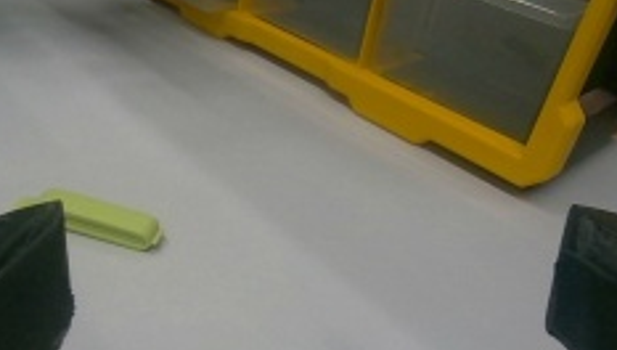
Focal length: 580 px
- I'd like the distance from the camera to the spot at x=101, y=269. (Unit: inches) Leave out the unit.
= 9
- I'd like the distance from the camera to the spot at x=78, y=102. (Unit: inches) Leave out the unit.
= 13
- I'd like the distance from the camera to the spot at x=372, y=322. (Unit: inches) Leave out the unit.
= 9
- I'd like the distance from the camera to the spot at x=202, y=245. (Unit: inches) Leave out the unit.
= 10
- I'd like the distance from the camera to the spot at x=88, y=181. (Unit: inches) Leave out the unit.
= 11
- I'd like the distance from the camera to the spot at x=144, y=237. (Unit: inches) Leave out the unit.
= 9
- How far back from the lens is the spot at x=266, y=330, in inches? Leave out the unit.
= 8
